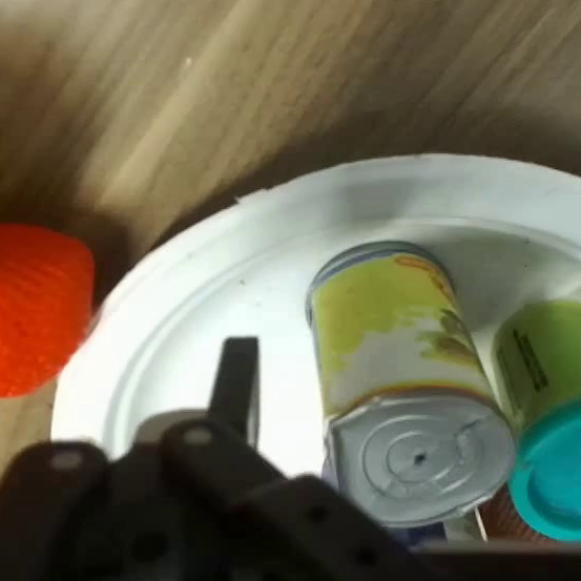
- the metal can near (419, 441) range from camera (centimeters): 17.7
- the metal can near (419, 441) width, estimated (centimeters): 4.0
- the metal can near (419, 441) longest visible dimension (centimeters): 7.6
